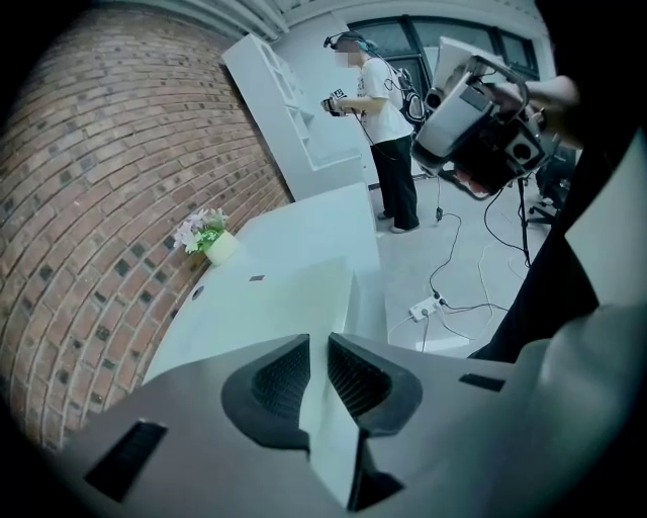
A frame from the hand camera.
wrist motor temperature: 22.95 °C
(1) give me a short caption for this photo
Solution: gripper view of a room with a brick wall
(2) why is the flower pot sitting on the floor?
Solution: it's not, it's on the table
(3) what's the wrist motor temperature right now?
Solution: the wrist motor is at 22.95 °C.
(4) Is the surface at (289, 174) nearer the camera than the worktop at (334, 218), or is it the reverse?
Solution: The worktop at (334, 218).
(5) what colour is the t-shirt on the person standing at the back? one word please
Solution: white
